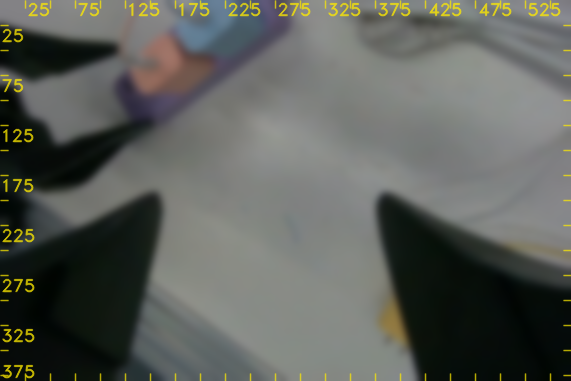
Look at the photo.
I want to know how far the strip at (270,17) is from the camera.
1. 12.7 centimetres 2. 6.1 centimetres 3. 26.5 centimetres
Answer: 3
